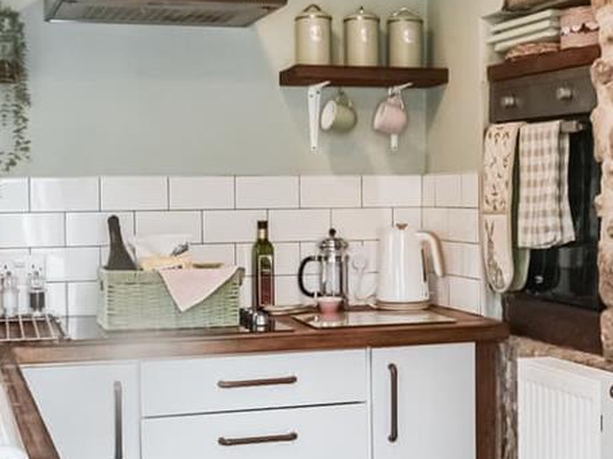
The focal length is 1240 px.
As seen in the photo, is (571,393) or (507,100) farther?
(507,100)

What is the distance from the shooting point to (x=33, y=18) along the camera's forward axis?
4.20 meters

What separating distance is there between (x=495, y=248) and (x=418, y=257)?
1.81 feet

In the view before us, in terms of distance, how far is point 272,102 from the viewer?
4.43 meters

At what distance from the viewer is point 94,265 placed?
14.0ft

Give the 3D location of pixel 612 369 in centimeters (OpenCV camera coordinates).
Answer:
(79, 36, 316)

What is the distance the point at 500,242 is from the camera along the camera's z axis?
3.68 meters

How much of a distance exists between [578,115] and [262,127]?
4.53 ft

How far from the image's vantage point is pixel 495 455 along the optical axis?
395cm

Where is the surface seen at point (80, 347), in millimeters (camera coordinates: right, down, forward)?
(-647, 338, 3616)

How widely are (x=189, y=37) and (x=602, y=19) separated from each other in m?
1.70

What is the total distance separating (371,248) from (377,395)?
32.1 inches

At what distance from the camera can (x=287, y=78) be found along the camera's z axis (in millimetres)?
4319

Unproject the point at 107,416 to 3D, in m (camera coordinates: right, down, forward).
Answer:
(-0.57, 0.54, 3.62)

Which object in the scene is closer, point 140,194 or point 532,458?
point 532,458

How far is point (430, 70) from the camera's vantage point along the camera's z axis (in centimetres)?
424

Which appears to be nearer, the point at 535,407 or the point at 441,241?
the point at 535,407

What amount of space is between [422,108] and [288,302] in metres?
0.87

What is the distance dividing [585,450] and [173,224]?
5.80 ft

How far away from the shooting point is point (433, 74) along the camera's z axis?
425cm

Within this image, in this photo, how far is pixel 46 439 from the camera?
2.21 m
